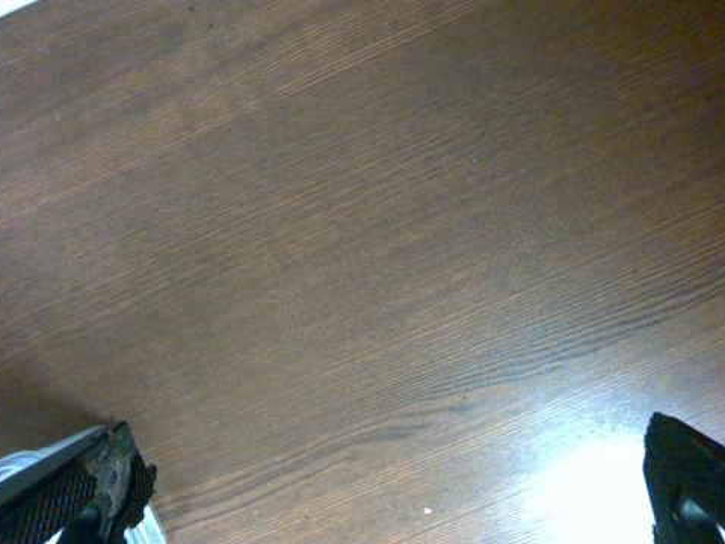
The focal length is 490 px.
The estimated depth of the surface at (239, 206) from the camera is 14.7 in.
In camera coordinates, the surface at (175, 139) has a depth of 14.8 in.
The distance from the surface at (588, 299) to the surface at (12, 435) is 17.8 in.
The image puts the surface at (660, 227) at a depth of 14.4 in.
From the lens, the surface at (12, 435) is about 15.0 in away.
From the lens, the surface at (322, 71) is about 14.7 in away.
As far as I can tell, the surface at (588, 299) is 14.4 in from the camera.
